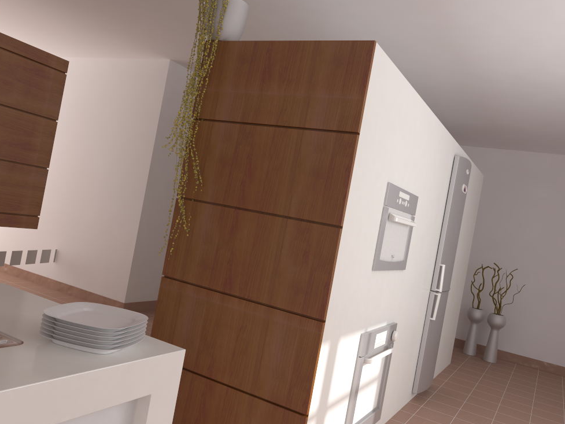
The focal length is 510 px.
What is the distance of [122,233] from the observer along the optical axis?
5.07 m

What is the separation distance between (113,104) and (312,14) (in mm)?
2818

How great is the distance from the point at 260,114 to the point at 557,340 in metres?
5.10

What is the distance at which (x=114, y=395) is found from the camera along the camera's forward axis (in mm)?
1190

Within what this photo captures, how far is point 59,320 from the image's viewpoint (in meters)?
1.25

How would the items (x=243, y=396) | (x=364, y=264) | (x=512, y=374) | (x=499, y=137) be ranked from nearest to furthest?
(x=243, y=396) → (x=364, y=264) → (x=512, y=374) → (x=499, y=137)

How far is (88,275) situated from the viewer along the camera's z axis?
5233 millimetres

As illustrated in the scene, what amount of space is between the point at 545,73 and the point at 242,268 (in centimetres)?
262

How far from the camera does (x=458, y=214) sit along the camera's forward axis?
4071 millimetres

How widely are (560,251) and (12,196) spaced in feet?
18.4

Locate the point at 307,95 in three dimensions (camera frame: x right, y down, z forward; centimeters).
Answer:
(11, -52, 228)

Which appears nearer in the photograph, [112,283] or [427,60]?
[427,60]

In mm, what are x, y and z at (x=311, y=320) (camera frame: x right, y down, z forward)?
(122, 460, 2169)

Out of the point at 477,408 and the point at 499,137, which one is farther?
the point at 499,137

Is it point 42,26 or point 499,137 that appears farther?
point 499,137

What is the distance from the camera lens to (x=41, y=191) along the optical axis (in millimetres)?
3589

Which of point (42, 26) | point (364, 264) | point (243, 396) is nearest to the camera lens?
point (243, 396)

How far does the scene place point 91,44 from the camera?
4.99 metres

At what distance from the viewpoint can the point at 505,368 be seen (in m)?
5.61

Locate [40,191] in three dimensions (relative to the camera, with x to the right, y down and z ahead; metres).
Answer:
(-1.68, -0.14, 3.58)

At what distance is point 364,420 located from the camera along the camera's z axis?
2819mm

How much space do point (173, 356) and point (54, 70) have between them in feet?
9.38

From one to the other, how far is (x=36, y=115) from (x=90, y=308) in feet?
8.37
